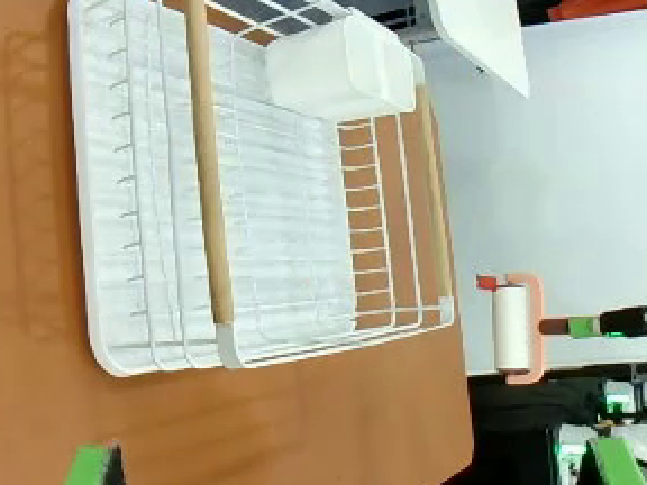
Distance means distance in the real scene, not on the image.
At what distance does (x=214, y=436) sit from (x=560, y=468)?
1660 millimetres

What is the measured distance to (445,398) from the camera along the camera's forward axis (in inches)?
46.38

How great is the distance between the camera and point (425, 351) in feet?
3.721

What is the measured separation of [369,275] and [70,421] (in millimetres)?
518

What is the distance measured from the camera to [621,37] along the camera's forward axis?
1.922m

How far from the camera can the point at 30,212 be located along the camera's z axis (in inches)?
21.30

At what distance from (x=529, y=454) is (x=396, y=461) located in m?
1.256

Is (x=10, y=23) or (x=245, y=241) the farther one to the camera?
(x=245, y=241)

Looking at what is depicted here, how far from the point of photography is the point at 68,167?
58.0cm

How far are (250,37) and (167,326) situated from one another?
347 mm

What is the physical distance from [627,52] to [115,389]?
172.1 centimetres

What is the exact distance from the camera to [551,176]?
205.4cm

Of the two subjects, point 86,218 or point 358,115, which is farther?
point 358,115

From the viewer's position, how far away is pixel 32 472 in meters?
0.506

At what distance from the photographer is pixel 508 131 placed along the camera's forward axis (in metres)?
2.083

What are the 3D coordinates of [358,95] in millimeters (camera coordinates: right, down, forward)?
(35, -151, 827)

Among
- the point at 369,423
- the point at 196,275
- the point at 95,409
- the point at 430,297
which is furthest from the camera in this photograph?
the point at 430,297

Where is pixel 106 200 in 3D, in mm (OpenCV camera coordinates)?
(-167, -32, 612)

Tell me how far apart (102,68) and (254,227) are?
231 mm

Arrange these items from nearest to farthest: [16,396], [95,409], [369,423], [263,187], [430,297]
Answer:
[16,396]
[95,409]
[263,187]
[369,423]
[430,297]

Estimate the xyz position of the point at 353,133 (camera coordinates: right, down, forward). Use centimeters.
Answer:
(3.8, -13.7, 102.0)

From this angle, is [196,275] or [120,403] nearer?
[120,403]

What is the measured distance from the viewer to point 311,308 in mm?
861
